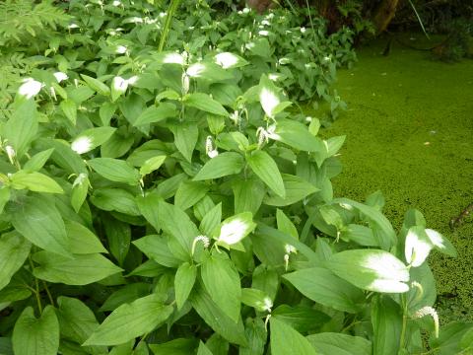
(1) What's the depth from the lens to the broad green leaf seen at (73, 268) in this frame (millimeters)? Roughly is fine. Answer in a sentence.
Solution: The broad green leaf seen at (73, 268) sits 850 millimeters from the camera.
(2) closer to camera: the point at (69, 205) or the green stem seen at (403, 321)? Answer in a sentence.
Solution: Between the green stem seen at (403, 321) and the point at (69, 205), the nearer to the camera turns out to be the green stem seen at (403, 321).
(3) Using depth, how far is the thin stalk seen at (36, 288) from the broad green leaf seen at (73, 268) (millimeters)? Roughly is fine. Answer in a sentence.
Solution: Between the thin stalk seen at (36, 288) and the broad green leaf seen at (73, 268), the distance is 75 millimeters.
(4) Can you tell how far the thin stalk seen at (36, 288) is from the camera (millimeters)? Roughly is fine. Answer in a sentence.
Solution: The picture puts the thin stalk seen at (36, 288) at a depth of 877 millimeters.
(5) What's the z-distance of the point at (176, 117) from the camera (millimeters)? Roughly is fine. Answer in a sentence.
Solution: By my estimate, the point at (176, 117) is 1146 millimeters from the camera.
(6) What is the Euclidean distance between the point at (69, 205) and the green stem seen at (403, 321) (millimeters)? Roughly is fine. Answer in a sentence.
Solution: The distance from the point at (69, 205) to the green stem seen at (403, 321) is 516 millimeters.
